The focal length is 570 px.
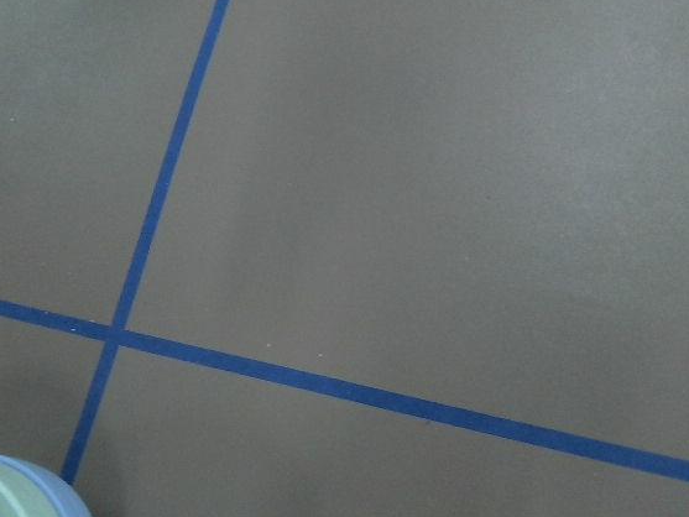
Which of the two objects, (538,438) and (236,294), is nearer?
(538,438)

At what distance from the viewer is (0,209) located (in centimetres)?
39.4

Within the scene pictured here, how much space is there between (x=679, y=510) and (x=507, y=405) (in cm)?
9.6

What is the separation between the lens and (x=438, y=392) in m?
0.313

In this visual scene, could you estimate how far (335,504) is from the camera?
1.014 feet

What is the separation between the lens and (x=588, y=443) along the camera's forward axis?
29.4 centimetres

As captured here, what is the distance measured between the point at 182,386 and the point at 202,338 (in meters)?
0.030

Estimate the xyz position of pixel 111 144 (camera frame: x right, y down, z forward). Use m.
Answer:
(-0.157, -0.077, 0.390)

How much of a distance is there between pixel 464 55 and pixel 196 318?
0.234 metres

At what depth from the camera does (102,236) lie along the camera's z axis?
374mm

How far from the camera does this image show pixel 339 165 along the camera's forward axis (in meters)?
0.356

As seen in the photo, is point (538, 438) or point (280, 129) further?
point (280, 129)

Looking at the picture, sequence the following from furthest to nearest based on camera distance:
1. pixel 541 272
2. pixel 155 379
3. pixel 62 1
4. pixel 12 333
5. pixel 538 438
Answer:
1. pixel 62 1
2. pixel 12 333
3. pixel 155 379
4. pixel 541 272
5. pixel 538 438

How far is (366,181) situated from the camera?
35.0cm

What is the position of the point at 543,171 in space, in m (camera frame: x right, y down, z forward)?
(0.116, -0.051, 0.332)

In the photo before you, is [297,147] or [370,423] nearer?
[370,423]

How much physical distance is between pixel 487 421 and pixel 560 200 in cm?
13.1

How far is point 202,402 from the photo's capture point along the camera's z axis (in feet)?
1.103

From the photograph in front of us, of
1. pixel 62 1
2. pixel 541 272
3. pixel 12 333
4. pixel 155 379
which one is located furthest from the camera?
pixel 62 1

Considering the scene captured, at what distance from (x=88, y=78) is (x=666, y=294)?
0.397m

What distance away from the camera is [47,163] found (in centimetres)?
39.6

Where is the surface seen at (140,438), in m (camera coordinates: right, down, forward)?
(-0.120, 0.106, 0.338)
